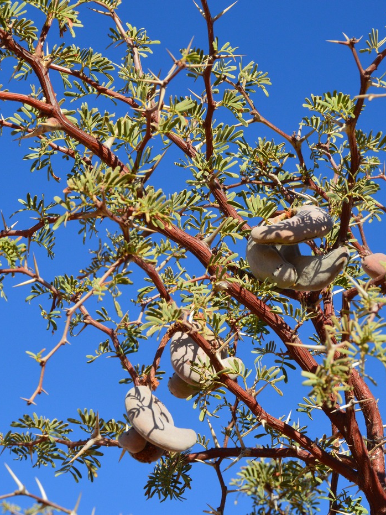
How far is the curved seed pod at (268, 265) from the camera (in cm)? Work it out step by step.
Edge pixels: (245, 257), (297, 275)
Actual size ~ 18.2 cm
Apparent size = sqrt((297 - 245)**2 + (275 - 257)**2) = 55 px
Focal length ~ 740 px
Depth = focal length * actual size / apparent size = 740 * 18.2 / 55 = 244.9 cm
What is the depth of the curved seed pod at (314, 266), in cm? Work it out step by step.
Edge pixels: (279, 252), (348, 254)
Actual size ~ 22.8 cm
Apparent size = sqrt((348 - 279)**2 + (254 - 252)**2) = 69 px
Depth = focal length * actual size / apparent size = 740 * 22.8 / 69 = 244.5 cm
